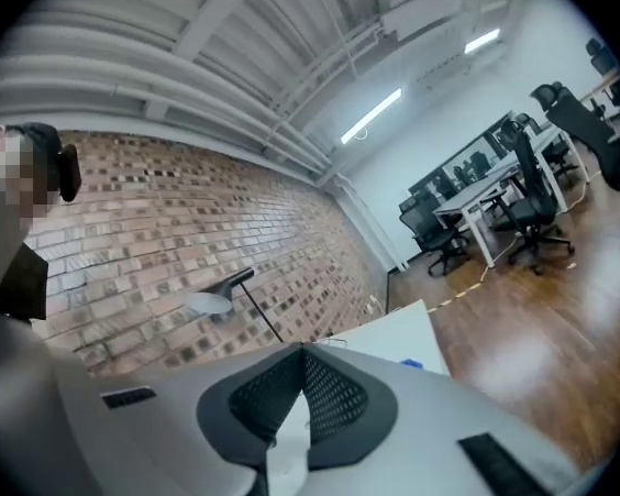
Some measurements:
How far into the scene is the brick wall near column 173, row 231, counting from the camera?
about 60.1 cm
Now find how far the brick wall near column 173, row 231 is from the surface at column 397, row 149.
about 399.5 cm
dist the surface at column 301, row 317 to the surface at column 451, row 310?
about 151.1 cm
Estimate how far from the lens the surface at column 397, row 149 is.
about 301.6 cm
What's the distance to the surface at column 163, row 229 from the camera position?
about 56.6 cm
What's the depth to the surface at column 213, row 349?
about 47.8 cm
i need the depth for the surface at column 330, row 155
about 305.9 cm
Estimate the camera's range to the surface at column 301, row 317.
about 90.6 cm
